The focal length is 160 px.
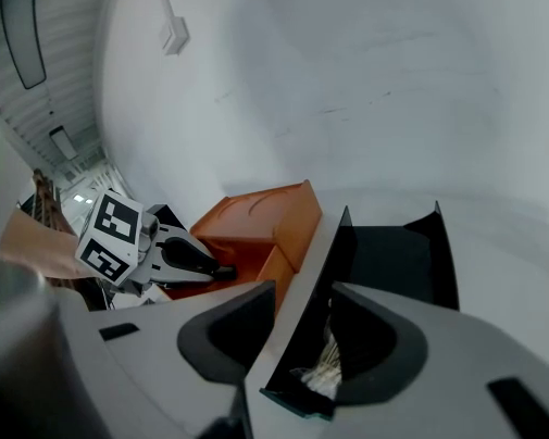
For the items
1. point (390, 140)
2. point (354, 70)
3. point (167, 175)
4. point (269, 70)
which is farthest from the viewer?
point (167, 175)

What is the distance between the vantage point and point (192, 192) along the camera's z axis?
0.836 m

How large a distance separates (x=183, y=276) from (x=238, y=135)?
36.8 centimetres

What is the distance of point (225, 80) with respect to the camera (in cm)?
32.4

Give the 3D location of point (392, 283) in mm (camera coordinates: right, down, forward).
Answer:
(134, 77, 155)

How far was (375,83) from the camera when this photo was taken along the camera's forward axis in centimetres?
18.0

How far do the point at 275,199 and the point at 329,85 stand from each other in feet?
0.763

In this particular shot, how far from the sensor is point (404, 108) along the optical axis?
0.178 meters

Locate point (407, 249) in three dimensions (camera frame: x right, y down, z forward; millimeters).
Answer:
(170, 43, 171)

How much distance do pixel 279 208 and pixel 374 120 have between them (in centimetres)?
22.8

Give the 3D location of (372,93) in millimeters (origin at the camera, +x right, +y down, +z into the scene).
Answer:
(155, -208, 195)

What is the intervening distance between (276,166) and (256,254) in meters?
0.244

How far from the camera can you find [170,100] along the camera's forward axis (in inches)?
18.89

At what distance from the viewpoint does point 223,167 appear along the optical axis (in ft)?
1.800

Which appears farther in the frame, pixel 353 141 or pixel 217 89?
pixel 217 89

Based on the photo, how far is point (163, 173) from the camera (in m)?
0.936

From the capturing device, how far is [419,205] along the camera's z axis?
213mm

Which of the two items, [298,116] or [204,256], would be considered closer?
[204,256]

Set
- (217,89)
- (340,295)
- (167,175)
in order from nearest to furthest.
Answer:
(340,295) → (217,89) → (167,175)

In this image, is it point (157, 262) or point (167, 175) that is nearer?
point (157, 262)

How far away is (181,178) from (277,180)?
0.637m

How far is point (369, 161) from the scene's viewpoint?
274 millimetres

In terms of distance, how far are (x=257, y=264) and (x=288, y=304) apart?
9.5 centimetres
